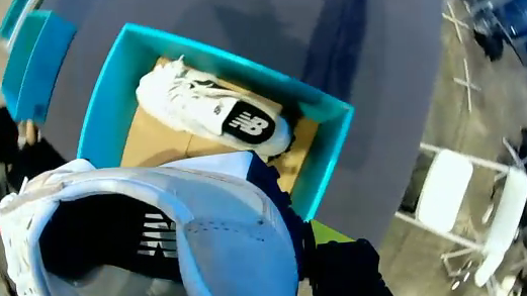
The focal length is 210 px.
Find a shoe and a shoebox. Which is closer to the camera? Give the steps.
Shoe: pixel (182, 96), depth ≈ 28.2 cm
Shoebox: pixel (121, 134), depth ≈ 32.8 cm
Compare the depths: 28.2 < 32.8
Closer: shoe
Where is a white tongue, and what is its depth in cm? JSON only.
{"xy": [210, 111], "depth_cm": 26.8}
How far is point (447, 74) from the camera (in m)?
1.33
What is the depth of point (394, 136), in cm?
41.6
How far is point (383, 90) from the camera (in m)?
0.41
